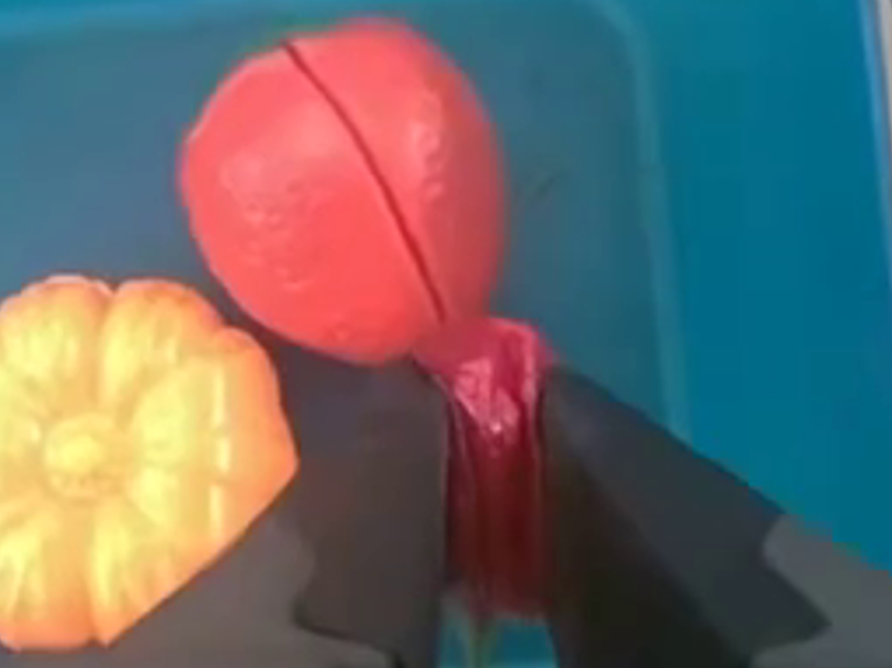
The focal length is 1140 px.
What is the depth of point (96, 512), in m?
0.142
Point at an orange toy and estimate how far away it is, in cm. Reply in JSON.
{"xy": [96, 459], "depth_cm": 14.4}
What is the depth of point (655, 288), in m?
0.178
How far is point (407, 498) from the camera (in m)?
0.077
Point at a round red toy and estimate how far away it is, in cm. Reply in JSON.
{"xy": [348, 187], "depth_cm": 14.7}
